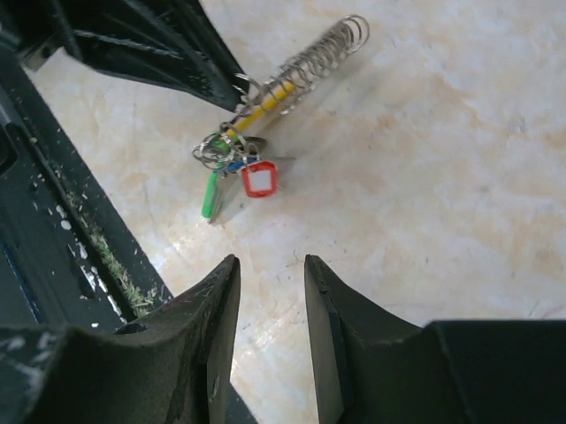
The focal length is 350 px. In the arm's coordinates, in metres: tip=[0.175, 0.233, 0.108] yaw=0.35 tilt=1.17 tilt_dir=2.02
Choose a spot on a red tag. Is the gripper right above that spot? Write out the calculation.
Red tag: pixel (260, 174)
Spot straight below the gripper: (309, 283)
Gap right in the picture ≈ -0.023 m
Gap up in the picture ≈ 0.065 m
Picture right, in the arm's axes = (cos(yaw), sin(yaw)) = (cos(0.35), sin(0.35)) = (0.939, 0.343)
Picture up, in the arm's axes = (-sin(yaw), cos(yaw)) = (-0.343, 0.939)
Move = gap right × picture right + gap up × picture up = -0.023 × (0.939, 0.343) + 0.065 × (-0.343, 0.939) = (-0.044, 0.053) m
Target = tip + move = (0.175, 0.233) + (-0.044, 0.053) = (0.131, 0.286) m
Distance to move = √((-0.044)² + 0.053²) = 0.069 m
Lined up (within 0.02 m)? 0.069 ≥ 0.02, so no
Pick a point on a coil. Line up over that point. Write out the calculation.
Coil: pixel (297, 77)
Spot straight below the gripper: (309, 283)
Gap right in the picture ≈ 0.008 m, ignoring height (the point only appears left of the landing spot because of the viewpoint)
Gap up in the picture ≈ 0.111 m
Picture right, in the arm's axes = (cos(yaw), sin(yaw)) = (cos(0.35), sin(0.35)) = (0.939, 0.343)
Picture up, in the arm's axes = (-sin(yaw), cos(yaw)) = (-0.343, 0.939)
Move = gap right × picture right + gap up × picture up = 0.008 × (0.939, 0.343) + 0.111 × (-0.343, 0.939) = (-0.031, 0.107) m
Target = tip + move = (0.175, 0.233) + (-0.031, 0.107) = (0.144, 0.340) m
Distance to move = √((-0.031)² + 0.107²) = 0.111 m
Lined up before the move (within 0.02 m)? 0.111 ≥ 0.02, so no
